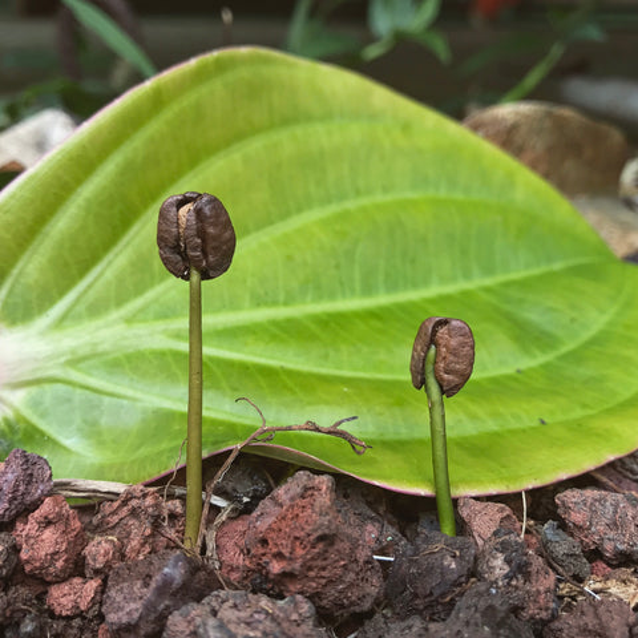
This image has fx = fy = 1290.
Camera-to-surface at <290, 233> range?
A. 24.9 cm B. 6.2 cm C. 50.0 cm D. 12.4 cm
A. 24.9 cm
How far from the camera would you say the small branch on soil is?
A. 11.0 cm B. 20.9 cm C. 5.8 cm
B. 20.9 cm
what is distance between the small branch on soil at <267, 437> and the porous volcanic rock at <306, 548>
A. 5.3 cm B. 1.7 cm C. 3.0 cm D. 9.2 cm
C. 3.0 cm
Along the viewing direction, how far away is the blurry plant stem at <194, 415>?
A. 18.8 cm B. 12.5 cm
A. 18.8 cm
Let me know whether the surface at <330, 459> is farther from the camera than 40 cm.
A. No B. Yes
A. No
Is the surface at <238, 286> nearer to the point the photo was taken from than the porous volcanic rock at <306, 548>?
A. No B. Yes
A. No
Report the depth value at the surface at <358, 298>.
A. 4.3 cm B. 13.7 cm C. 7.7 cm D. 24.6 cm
D. 24.6 cm
